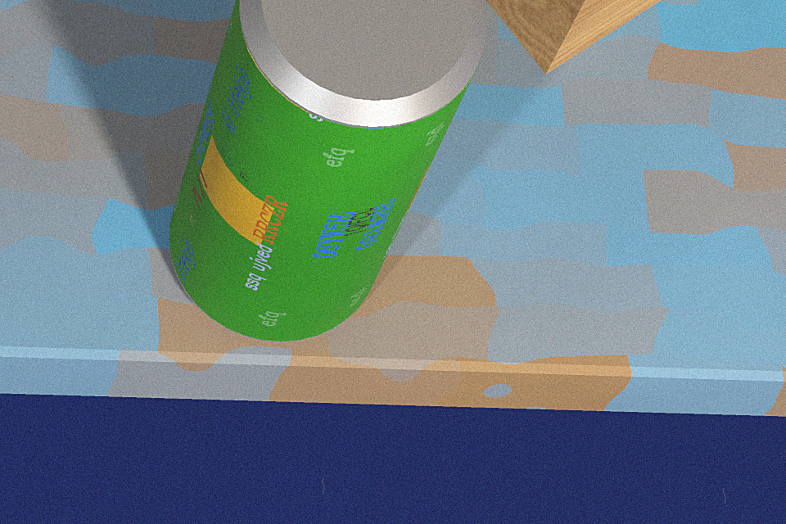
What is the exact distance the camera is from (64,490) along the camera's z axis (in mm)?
1554

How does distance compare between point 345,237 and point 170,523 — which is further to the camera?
point 170,523

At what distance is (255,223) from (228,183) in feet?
0.04

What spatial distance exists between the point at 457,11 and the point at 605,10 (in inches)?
5.61

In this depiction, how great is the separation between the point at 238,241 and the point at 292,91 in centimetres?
7.7

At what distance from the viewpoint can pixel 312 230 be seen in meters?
0.66

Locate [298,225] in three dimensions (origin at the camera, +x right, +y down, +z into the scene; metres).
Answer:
(-0.021, -0.008, 0.661)

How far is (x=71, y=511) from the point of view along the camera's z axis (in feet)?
5.09

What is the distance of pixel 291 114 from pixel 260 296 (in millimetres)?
94

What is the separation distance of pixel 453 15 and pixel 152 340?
0.474 ft

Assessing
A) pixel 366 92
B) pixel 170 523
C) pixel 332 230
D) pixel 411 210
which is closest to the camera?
pixel 366 92

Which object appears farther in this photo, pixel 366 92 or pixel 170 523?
pixel 170 523

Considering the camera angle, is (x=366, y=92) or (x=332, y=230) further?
(x=332, y=230)

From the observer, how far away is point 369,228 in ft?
2.19

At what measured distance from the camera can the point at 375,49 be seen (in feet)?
2.02

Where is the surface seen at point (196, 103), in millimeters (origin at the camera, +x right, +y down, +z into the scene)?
(-50, -40, 752)

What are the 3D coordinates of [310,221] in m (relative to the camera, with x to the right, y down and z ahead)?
(-0.018, -0.009, 0.658)

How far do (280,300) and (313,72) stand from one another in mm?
103

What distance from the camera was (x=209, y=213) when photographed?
68.4 centimetres

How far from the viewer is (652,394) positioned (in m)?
0.76

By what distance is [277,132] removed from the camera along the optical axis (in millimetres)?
627

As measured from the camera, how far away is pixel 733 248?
0.77 metres

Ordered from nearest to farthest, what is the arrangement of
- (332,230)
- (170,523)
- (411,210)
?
(332,230), (411,210), (170,523)
